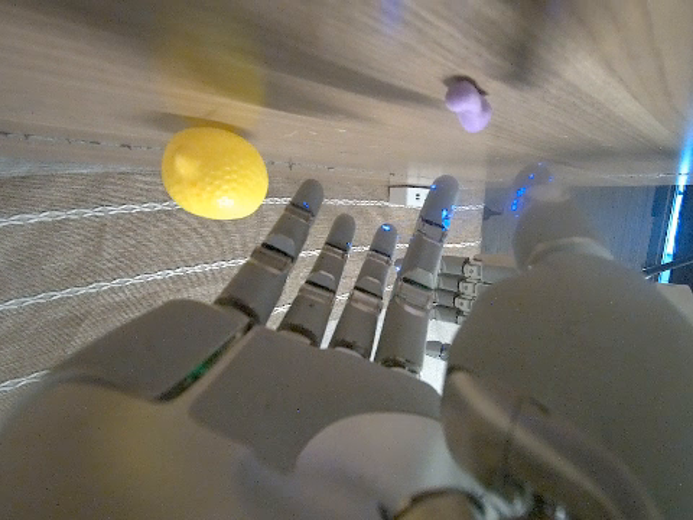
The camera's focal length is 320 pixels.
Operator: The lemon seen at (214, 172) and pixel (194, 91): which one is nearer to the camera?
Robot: Pixel (194, 91).
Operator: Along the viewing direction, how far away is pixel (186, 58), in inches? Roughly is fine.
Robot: 5 in.
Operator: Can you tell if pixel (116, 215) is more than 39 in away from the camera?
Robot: No.
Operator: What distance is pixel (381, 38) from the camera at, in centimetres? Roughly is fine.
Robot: 10 cm.
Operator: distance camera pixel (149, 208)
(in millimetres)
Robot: 558 mm.
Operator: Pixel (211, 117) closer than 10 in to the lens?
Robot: Yes.
